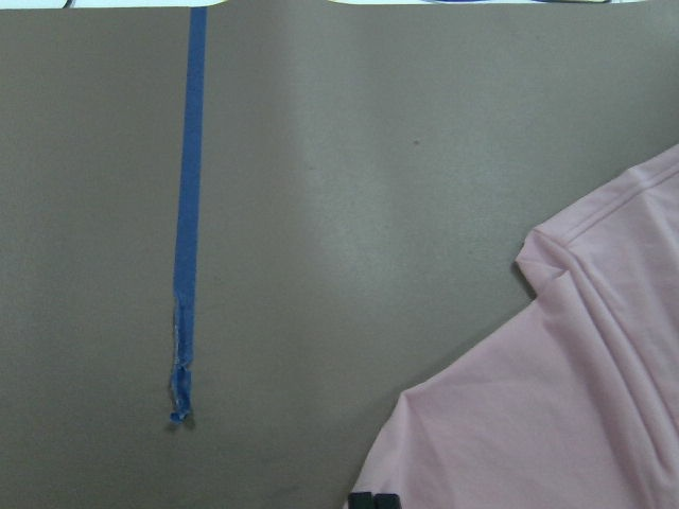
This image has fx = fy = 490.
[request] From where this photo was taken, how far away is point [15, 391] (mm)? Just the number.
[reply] 199
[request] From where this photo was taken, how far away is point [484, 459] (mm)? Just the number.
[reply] 198
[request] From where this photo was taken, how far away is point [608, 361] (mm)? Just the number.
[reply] 219
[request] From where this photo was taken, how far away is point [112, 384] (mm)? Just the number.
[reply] 203
